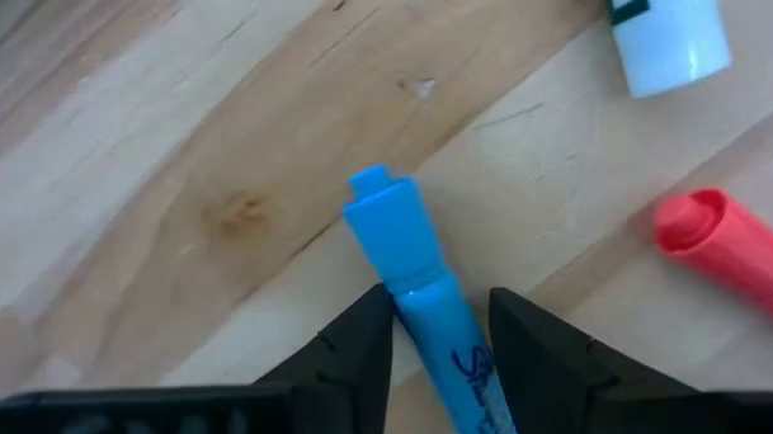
> Relative to the hand, does the pink marker @ (740, 254) fall on the left or right?
right
> From the hand camera, give the pink marker @ (740, 254)'s vertical offset from the gripper centerline. I need it in inches. Number only. Positive means down.
-0.7
> Please estimate the fingertips' distance from the blue marker @ (410, 254). I need it in inches. Number only.
0.8
